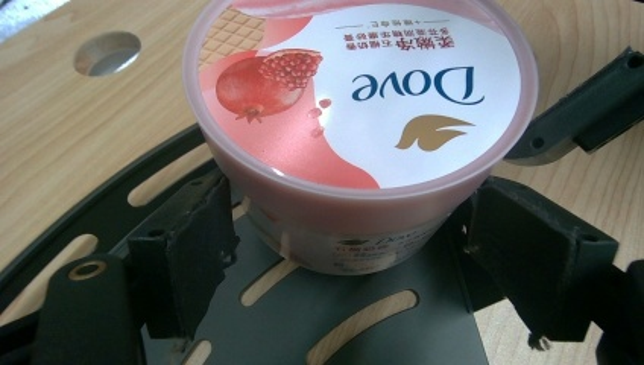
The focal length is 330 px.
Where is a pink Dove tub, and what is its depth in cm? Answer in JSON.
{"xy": [363, 114], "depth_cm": 7.0}
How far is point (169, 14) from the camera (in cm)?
26.7
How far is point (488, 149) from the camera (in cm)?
6.6
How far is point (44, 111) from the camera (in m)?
0.22
